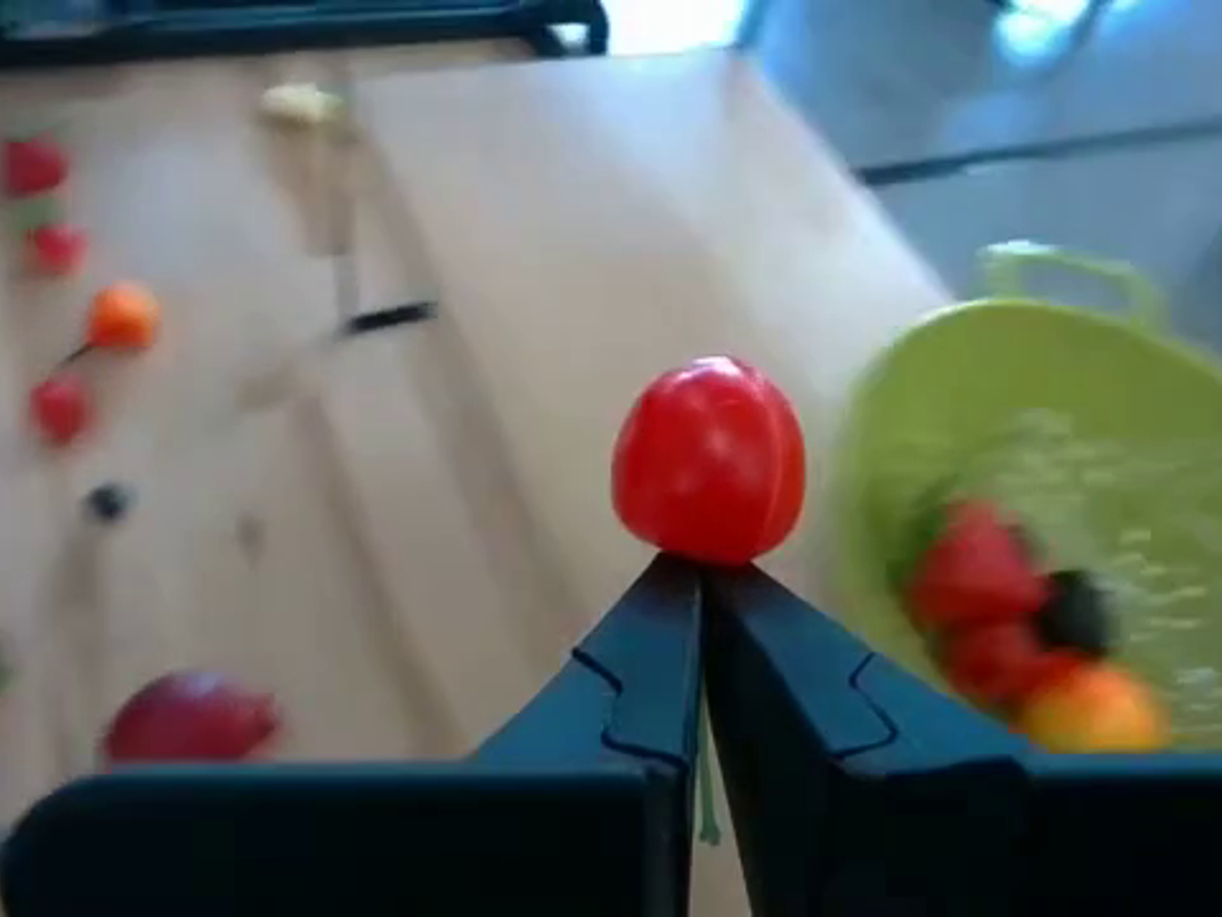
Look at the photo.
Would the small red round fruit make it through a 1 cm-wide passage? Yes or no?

no

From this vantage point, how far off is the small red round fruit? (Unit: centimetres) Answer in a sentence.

Along the camera's viewing axis, the small red round fruit is 10.0 cm out.

